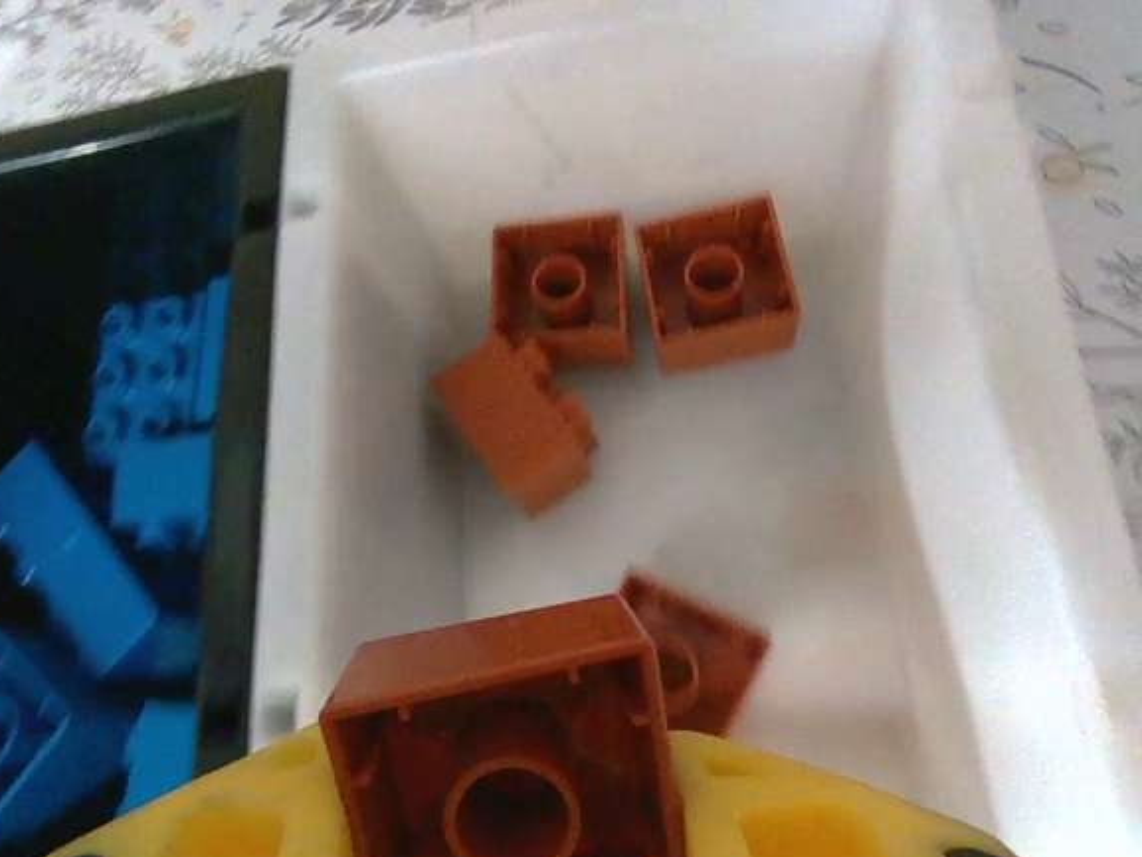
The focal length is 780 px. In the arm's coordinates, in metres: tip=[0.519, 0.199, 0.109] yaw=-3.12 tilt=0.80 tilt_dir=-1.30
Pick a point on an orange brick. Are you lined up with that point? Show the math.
Orange brick: pixel (509, 735)
Going straight down, the gripper lands at: (524, 768)
Gap right in the picture: about 0.004 m
Gap up in the picture: about 0.004 m
Picture right, in the arm's axes = (cos(yaw), sin(yaw)) = (cos(-3.12), sin(-3.12)) = (-1.000, -0.022)
Picture up, in the arm's axes = (-sin(yaw), cos(yaw)) = (0.022, -1.000)
Move = gap right * picture right + gap up * picture up = 0.004 * (-1.000, -0.022) + 0.004 * (0.022, -1.000) = (-0.004, -0.004) m
Target = tip + move = (0.519, 0.199) + (-0.004, -0.004) = (0.515, 0.195) m
Length of the move = sqrt((-0.004)^2 + (-0.004)^2) = 0.006 m
Lined up (within 0.02 m)? 0.006 < 0.02, so yes
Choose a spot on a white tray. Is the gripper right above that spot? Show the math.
White tray: pixel (1004, 515)
Going straight down, the gripper lands at: (524, 768)
Gap right in the picture: about 0.066 m
Gap up in the picture: about 0.033 m
Picture right, in the arm's axes = (cos(yaw), sin(yaw)) = (cos(-3.12), sin(-3.12)) = (-1.000, -0.022)
Picture up, in the arm's axes = (-sin(yaw), cos(yaw)) = (0.022, -1.000)
Move = gap right * picture right + gap up * picture up = 0.066 * (-1.000, -0.022) + 0.033 * (0.022, -1.000) = (-0.065, -0.034) m
Target = tip + move = (0.519, 0.199) + (-0.065, -0.034) = (0.454, 0.165) m
Length of the move = sqrt((-0.065)^2 + (-0.034)^2) = 0.073 m
Lined up (within 0.02 m)? 0.073 >= 0.02, so no
